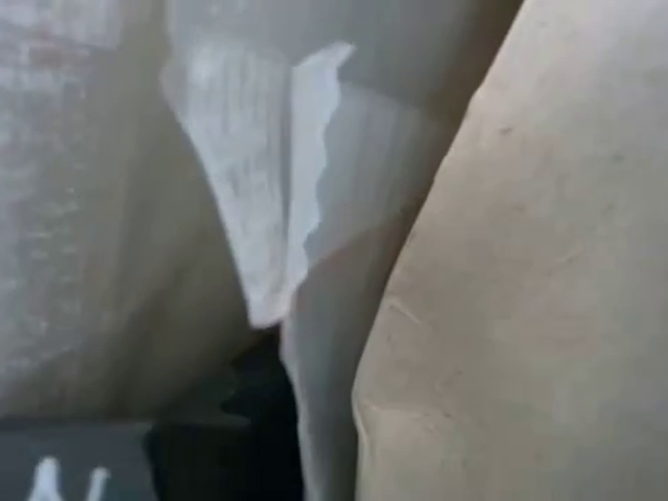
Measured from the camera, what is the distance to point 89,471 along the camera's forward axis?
3.6 cm

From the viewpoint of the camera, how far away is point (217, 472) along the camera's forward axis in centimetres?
4.5

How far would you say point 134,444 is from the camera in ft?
0.11

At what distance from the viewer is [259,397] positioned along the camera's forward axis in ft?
0.21

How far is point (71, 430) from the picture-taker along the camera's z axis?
3.6cm

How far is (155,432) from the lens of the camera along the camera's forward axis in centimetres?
3.6

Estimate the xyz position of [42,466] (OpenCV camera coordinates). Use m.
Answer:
(-0.023, 0.017, 0.036)

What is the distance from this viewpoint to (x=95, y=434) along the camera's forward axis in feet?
0.12

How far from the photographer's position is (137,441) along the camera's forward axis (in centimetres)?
3.4

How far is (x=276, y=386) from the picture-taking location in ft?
0.22
